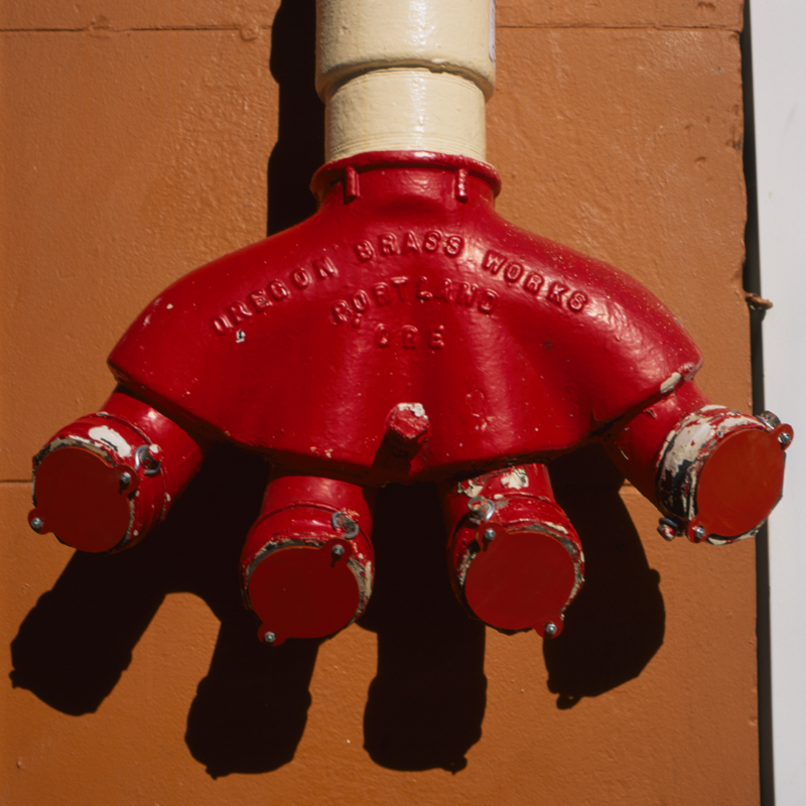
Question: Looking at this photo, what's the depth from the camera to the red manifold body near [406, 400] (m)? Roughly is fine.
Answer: 0.83 metres

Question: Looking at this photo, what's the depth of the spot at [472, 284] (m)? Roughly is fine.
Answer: 0.82 metres

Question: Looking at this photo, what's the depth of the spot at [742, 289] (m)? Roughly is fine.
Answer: 1.03 metres

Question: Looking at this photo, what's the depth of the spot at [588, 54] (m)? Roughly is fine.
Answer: 1.04 metres

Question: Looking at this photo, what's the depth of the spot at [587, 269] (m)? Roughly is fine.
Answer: 0.84 metres

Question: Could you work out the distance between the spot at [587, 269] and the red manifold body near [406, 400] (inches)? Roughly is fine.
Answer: 8 inches

